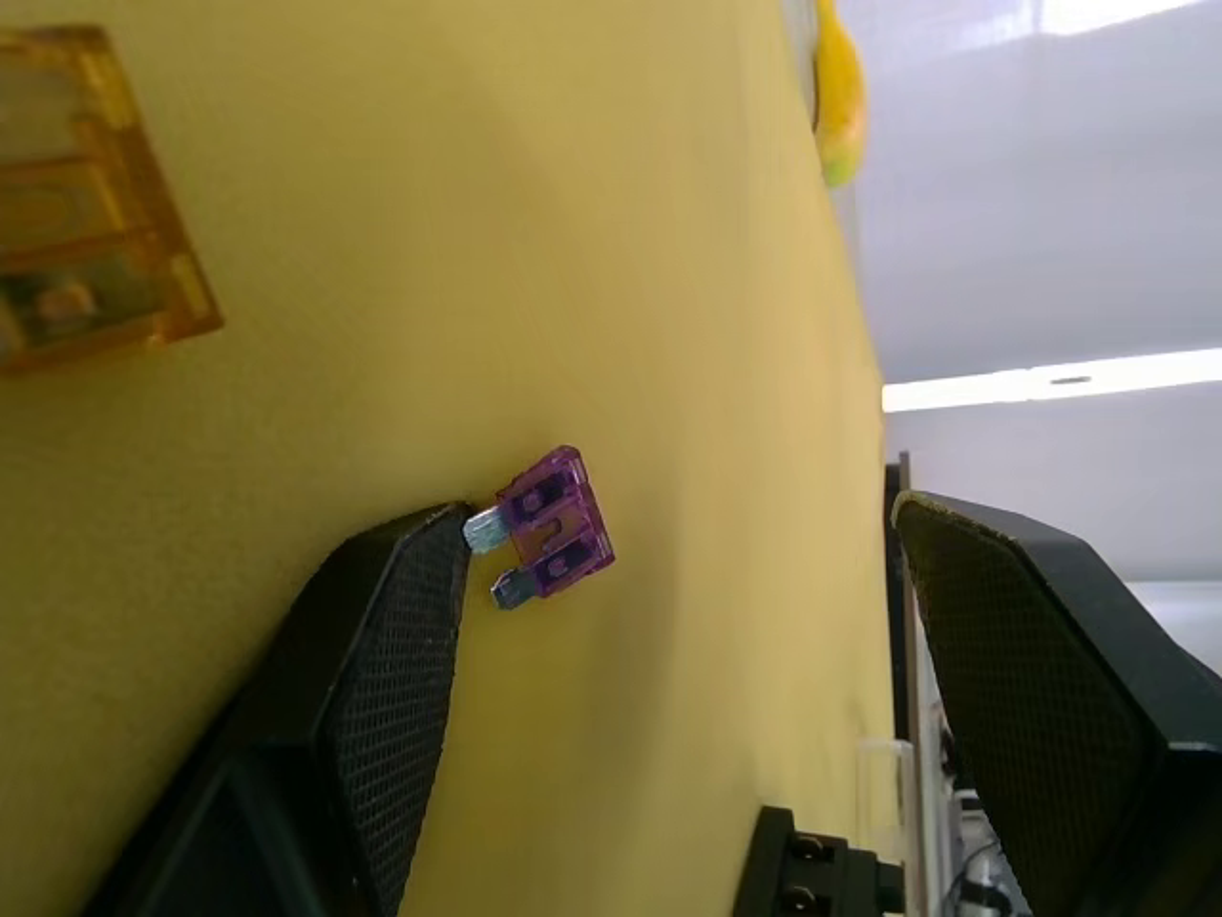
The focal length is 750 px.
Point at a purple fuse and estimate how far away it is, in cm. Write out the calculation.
Position in the image: (550, 530)
Edges: (514, 478), (565, 587)
Apparent size = sqrt((565 - 514)^2 + (587 - 478)^2) = 120 px
Actual size ≈ 1.7 cm
Distance from the camera = focal length * actual size / apparent size = 750 * 1.7 / 120 = 10.6 cm
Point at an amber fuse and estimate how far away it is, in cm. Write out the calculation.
Position in the image: (86, 230)
Edges: (111, 44), (111, 350)
Apparent size = 350 - 44 = 306 px
Actual size ≈ 2.3 cm
Distance from the camera = focal length * actual size / apparent size = 750 * 2.3 / 306 = 5.6 cm
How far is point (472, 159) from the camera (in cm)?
10.1
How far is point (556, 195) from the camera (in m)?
0.12
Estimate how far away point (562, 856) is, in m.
0.10
